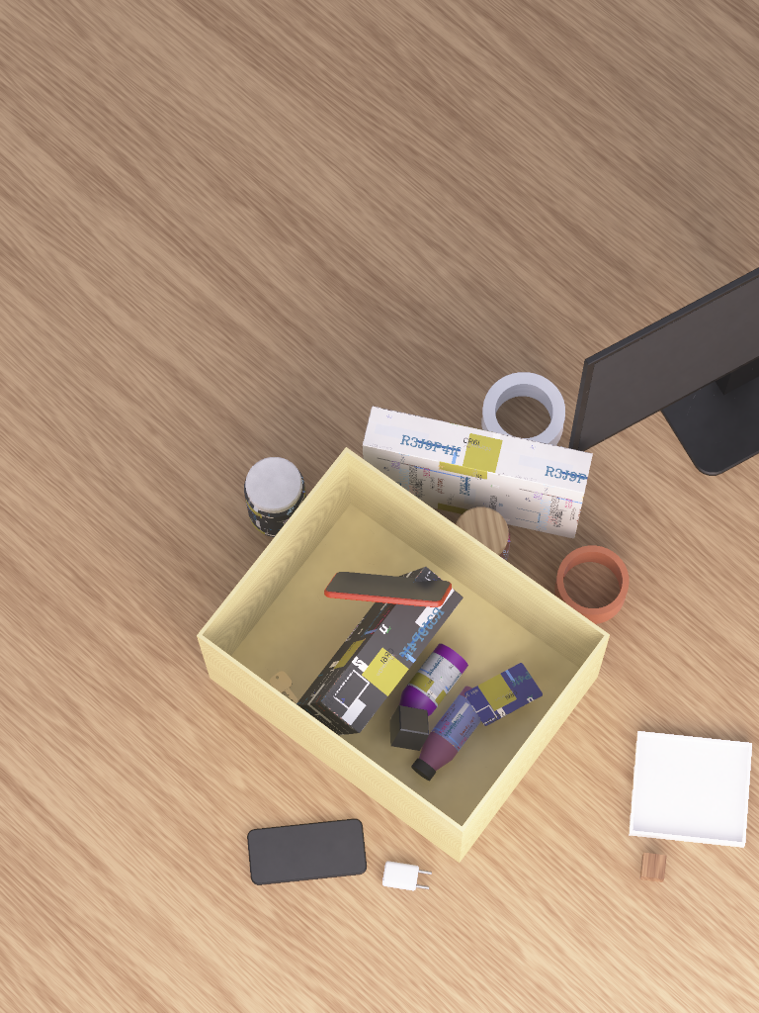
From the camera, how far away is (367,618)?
10.931ft

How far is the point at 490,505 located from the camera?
3.36 m

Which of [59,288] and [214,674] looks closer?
[214,674]

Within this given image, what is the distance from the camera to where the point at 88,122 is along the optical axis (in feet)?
11.82

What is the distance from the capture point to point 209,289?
11.574 feet

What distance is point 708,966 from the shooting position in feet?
10.67

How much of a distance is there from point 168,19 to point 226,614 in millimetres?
932

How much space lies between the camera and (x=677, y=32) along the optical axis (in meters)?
3.63

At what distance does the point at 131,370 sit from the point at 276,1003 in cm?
86.2

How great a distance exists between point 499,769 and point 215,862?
1.243ft

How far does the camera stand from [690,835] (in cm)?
329.8

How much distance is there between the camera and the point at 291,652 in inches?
132.84

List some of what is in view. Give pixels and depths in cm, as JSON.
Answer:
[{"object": "card", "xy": [503, 693], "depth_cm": 330.8}, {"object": "phone", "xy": [387, 590], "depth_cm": 319.3}]

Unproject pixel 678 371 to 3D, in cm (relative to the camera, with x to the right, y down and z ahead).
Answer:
(36.7, -16.6, 320.4)

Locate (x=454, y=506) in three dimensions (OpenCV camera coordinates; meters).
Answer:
(0.097, -0.001, 3.402)

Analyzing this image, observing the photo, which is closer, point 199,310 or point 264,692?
point 264,692

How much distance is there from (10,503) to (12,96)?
1.936 ft
